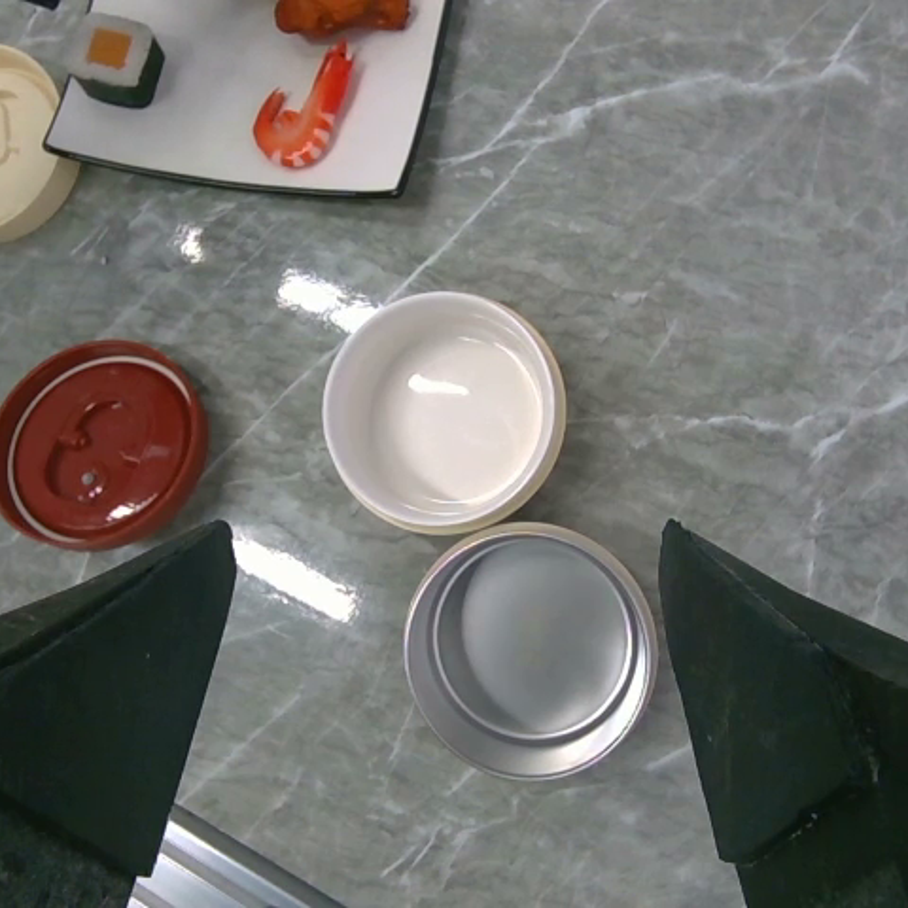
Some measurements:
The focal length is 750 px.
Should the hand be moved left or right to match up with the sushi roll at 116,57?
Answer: Left
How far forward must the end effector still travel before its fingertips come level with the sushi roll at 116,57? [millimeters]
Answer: 344 millimeters
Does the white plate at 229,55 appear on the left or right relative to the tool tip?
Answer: Left
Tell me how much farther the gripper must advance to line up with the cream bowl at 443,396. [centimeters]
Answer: 18.7 centimeters
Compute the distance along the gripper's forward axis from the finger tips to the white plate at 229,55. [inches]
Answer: 14.2 inches
